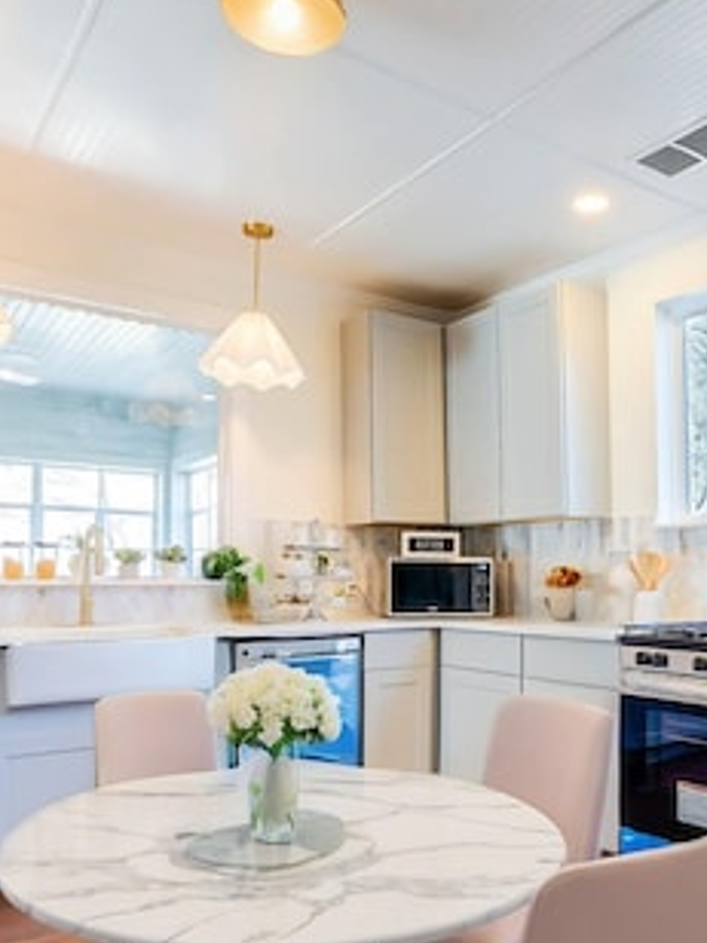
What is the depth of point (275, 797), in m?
1.361
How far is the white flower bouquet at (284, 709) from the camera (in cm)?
131.7
